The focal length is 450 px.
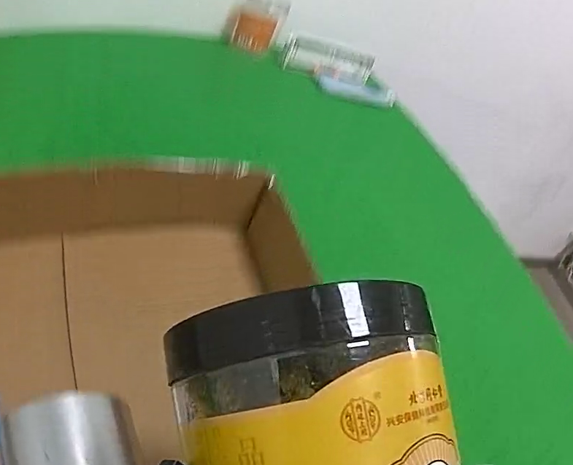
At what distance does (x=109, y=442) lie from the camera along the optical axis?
6.98 inches

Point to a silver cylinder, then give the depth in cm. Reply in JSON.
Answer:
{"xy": [71, 461], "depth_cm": 16.0}

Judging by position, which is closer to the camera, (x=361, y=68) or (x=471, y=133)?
(x=361, y=68)

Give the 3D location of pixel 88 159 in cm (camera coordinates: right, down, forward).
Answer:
(-20.4, -8.4, 43.4)

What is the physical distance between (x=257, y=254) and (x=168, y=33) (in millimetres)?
543

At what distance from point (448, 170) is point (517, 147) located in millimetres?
756

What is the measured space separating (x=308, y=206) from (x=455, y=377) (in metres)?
0.240

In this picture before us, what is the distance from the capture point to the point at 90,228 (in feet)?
1.157

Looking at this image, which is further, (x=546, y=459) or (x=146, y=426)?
(x=546, y=459)

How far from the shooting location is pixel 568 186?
156.9 cm

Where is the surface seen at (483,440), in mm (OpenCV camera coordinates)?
(183, 186, 352)

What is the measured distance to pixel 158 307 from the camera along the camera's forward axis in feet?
1.073

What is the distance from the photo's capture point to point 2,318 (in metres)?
0.274

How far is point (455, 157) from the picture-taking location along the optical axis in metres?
1.255

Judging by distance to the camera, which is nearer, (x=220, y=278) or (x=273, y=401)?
(x=273, y=401)

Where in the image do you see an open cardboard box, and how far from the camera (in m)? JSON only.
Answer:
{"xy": [149, 265], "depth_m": 0.350}

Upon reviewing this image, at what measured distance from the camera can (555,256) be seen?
2079mm

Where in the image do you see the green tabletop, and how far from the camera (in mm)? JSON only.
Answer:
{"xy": [397, 192], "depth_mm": 599}

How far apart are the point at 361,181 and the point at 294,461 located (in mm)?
518

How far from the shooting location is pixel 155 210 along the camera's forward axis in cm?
36.7
